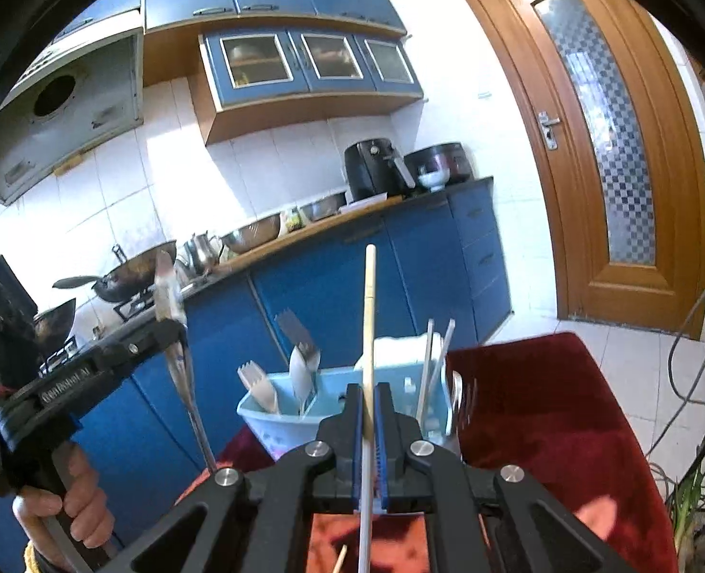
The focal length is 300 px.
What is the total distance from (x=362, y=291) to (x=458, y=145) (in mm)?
917

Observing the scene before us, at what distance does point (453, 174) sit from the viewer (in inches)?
48.15

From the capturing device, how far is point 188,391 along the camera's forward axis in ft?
0.578

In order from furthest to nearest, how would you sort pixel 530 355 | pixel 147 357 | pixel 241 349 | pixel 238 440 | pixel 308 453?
pixel 241 349, pixel 238 440, pixel 530 355, pixel 147 357, pixel 308 453

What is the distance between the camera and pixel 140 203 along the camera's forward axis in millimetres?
910

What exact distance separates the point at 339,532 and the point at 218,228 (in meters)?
1.146

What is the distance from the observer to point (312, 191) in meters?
1.348

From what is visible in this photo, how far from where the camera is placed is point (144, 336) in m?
0.158

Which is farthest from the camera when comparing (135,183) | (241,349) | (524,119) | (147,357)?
(524,119)

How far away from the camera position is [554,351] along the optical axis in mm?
354

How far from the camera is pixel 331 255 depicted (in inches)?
32.76

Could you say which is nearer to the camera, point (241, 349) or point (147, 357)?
point (147, 357)

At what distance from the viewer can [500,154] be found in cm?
121.6

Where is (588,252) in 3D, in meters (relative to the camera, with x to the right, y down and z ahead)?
(1.092, -0.194, 1.046)

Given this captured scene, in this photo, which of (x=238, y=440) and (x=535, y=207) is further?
(x=535, y=207)

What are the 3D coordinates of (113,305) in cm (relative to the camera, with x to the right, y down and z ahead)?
(-79.0, 3.5, 73.2)

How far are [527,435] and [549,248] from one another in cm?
129.8

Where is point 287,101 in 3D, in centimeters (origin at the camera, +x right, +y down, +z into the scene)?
(-25.6, -72.5, 96.6)

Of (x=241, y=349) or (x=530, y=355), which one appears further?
(x=241, y=349)

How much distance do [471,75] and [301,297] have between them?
1.354 metres

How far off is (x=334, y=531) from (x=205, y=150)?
132.3cm

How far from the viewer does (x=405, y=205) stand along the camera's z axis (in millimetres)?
982

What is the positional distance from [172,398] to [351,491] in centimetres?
71.1
